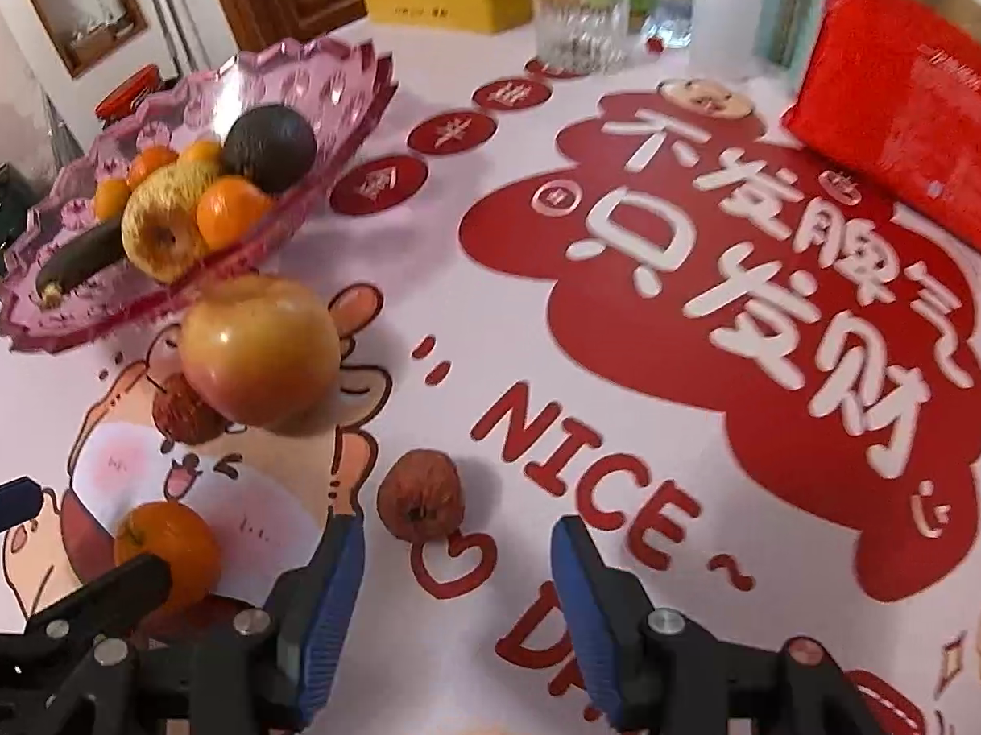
**Question:** If you resized a life-size image of the small wrinkled brown-red fruit at pixel x=421, y=497 to match the actual dimensions of the apple at pixel x=260, y=340, would you be shrinking it?
**Answer:** no

**Question:** Turn the picture upside down. Is the small wrinkled brown-red fruit at pixel x=421, y=497 now to the left or right of the small wrinkled brown fruit at pixel x=180, y=413?
**Answer:** left

**Question:** If rows were numbered upward starting from the bottom edge, which of the orange at pixel x=233, y=206 or the small wrinkled brown fruit at pixel x=180, y=413 would be in a lower-numbered row?
**Answer:** the small wrinkled brown fruit

**Question:** Would turning the camera to the right make the small wrinkled brown fruit at pixel x=180, y=413 drift toward the edge of the frame?
**Answer:** yes

**Question:** Turn the image upside down: which of the small wrinkled brown-red fruit at pixel x=421, y=497 or the orange at pixel x=233, y=206 would now appear higher?
**Answer:** the small wrinkled brown-red fruit

